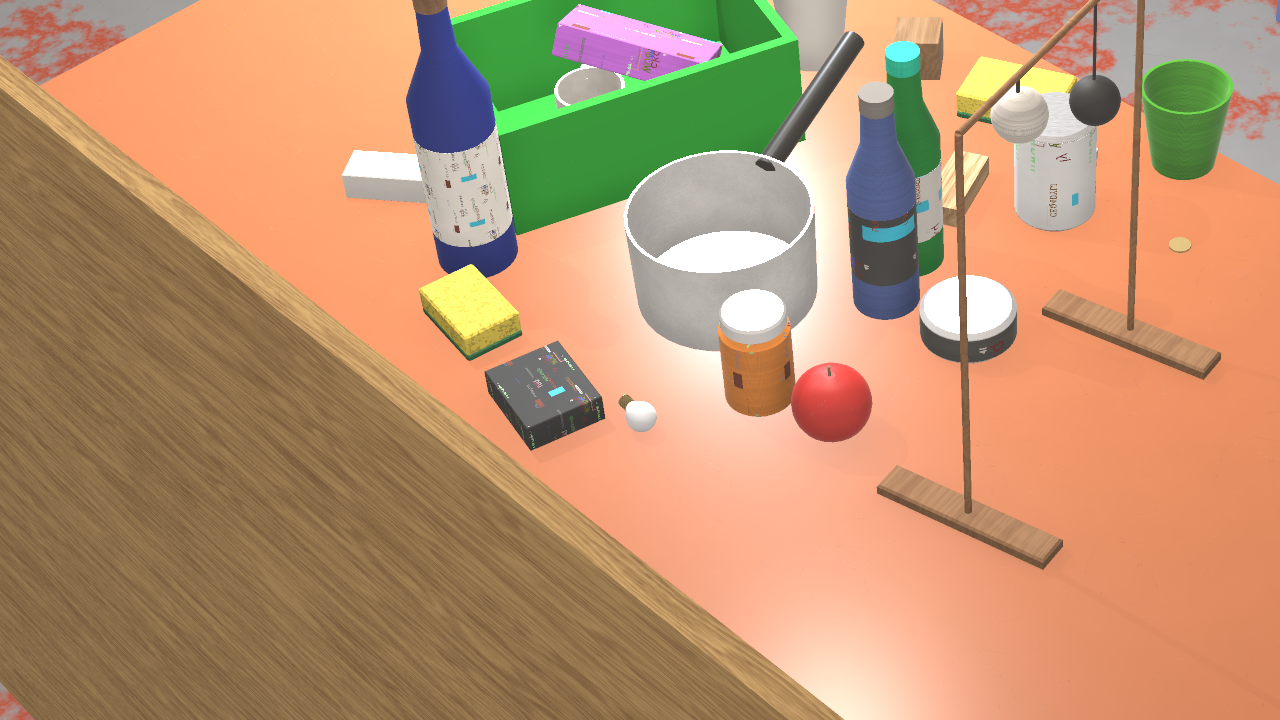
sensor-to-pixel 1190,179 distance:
2.4 m.
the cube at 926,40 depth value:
2.5 m.
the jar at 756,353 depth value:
2.2 m.
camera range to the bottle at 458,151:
2.3 m.
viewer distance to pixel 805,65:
2.6 m.
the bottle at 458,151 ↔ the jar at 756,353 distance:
0.3 m.
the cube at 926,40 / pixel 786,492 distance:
0.6 m.
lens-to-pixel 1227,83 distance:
2.4 m.
